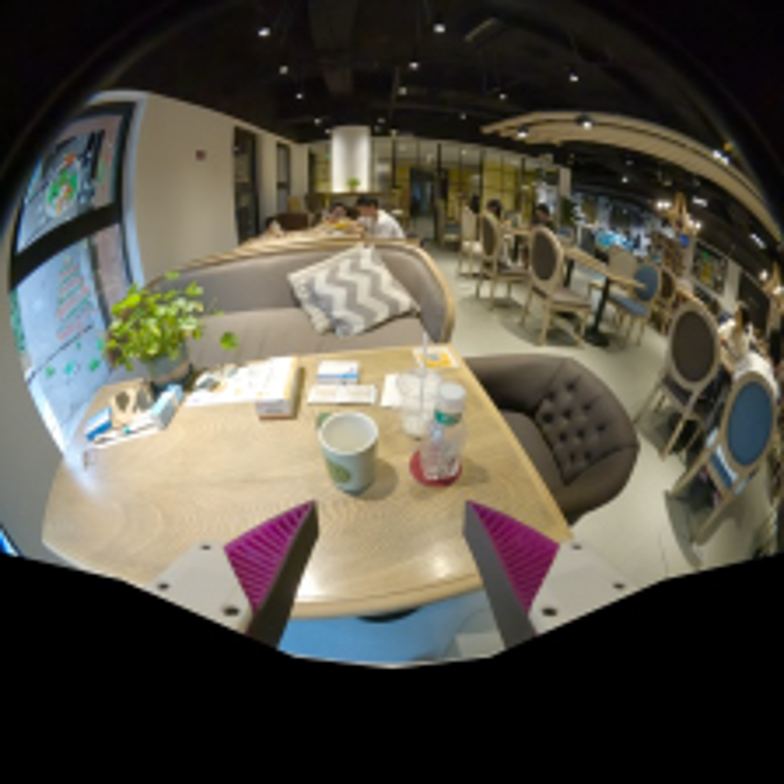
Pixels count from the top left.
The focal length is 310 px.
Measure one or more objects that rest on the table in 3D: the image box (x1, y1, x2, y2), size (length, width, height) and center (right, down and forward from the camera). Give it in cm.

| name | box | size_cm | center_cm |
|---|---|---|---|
| white paper cup | [318, 413, 378, 494] | [9.2, 8.5, 9.7] | [-7.0, 9.8, 46.5] |

